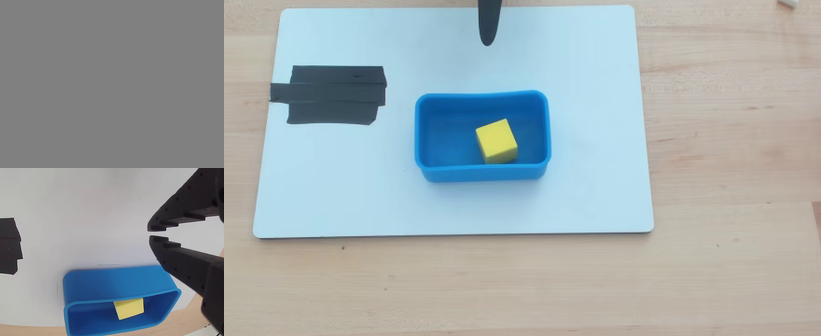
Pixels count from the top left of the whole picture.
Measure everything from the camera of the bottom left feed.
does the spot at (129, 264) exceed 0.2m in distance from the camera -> Yes.
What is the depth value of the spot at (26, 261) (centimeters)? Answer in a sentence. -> From the viewpoint of this photo, the spot at (26, 261) is 26.7cm away.
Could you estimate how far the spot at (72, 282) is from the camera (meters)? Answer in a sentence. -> Relative to the camera, the spot at (72, 282) sits at a depth of 0.281m.
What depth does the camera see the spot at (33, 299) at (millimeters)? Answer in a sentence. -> The spot at (33, 299) is at a depth of 331mm.
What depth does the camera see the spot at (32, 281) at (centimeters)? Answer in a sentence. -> In this image, the depth of the spot at (32, 281) is roughly 29.9cm.
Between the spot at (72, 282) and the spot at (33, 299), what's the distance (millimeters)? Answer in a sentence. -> Taking depth into account, the spot at (72, 282) and the spot at (33, 299) are 139mm apart.
